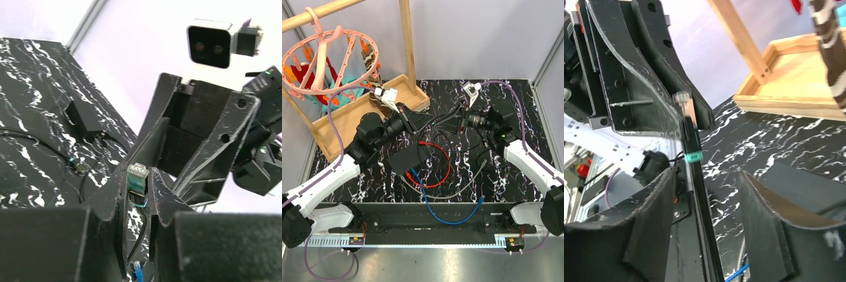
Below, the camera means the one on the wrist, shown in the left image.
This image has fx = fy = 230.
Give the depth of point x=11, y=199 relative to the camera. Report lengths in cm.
About 41.1 centimetres from the camera.

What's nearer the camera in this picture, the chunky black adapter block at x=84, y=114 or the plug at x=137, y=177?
The plug, by the look of it.

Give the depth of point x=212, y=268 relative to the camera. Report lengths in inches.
Roughly 1.5 inches.

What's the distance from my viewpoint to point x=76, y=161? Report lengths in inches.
Around 22.0 inches.

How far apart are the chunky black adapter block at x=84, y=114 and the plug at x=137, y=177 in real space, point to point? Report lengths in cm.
approx 52.5 centimetres

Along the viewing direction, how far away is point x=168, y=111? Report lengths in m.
Its depth is about 0.215 metres.

